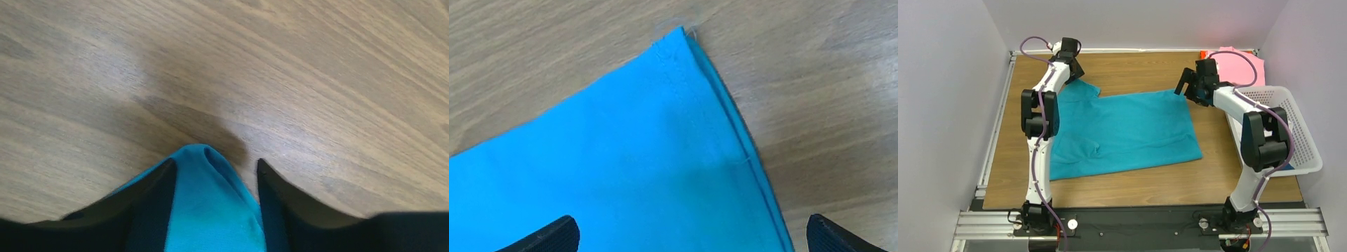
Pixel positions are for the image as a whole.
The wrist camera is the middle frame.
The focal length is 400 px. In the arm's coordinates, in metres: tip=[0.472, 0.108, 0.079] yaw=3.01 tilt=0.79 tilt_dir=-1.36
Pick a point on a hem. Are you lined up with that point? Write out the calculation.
Hem: at (769, 231)
Spot straight below the gripper: (731, 195)
Error right in the image ≈ 0.020 m
Error up in the image ≈ -0.019 m
Image right, in the arm's axes = (cos(yaw), sin(yaw)) = (cos(3.01), sin(3.01)) = (-0.991, 0.131)
Image up, in the arm's axes = (-sin(yaw), cos(yaw)) = (-0.131, -0.991)
Move = error right × image right + error up × image up = 0.020 × (-0.991, 0.131) + (-0.019) × (-0.131, -0.991) = (-0.017, 0.021) m
New position = tip + move = (0.472, 0.108) + (-0.017, 0.021) = (0.455, 0.129) m
Distance to move = √((-0.017)² + 0.021²) = 0.027 m
Lined up (within 0.02 m)? 0.027 ≥ 0.02, so no
